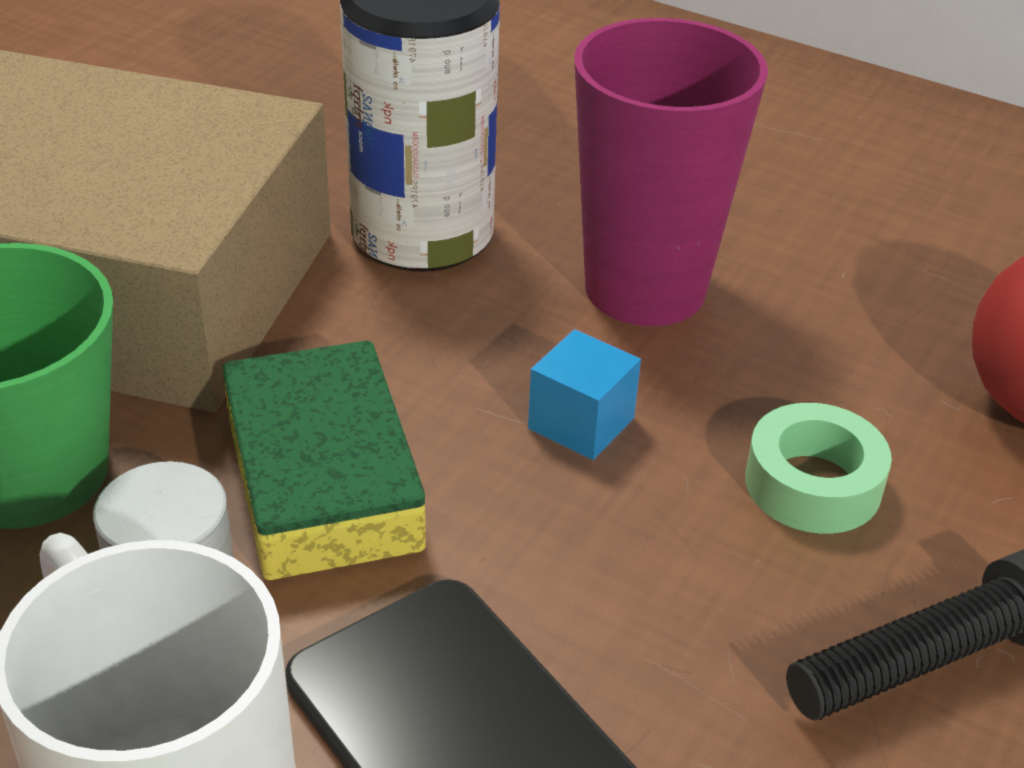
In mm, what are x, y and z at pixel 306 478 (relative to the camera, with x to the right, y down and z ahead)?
(-72, 33, 512)

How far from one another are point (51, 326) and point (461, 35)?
0.644 ft

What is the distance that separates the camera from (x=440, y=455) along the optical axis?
22.27 inches

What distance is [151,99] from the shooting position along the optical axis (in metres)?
0.63

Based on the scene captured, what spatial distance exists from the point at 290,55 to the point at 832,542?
435 mm

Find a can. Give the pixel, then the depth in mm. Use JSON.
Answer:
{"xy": [421, 128], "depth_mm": 604}

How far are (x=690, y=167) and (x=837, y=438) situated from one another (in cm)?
12.0

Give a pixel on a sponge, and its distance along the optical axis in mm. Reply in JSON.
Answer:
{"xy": [323, 460], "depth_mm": 519}

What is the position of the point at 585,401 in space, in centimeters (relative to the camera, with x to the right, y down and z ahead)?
(2.8, 0.7, 55.1)

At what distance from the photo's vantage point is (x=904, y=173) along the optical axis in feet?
2.41

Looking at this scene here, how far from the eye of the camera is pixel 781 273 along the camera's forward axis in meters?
0.67

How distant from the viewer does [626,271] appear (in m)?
0.61

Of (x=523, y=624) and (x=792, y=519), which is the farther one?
(x=792, y=519)

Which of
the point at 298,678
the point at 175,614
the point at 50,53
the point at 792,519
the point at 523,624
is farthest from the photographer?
the point at 50,53

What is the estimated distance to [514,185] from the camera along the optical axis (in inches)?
28.10

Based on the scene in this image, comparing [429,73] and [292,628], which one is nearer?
[292,628]

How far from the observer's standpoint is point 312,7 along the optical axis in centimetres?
85.2

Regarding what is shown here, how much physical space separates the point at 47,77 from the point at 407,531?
0.28 m

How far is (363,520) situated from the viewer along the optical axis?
0.51 meters
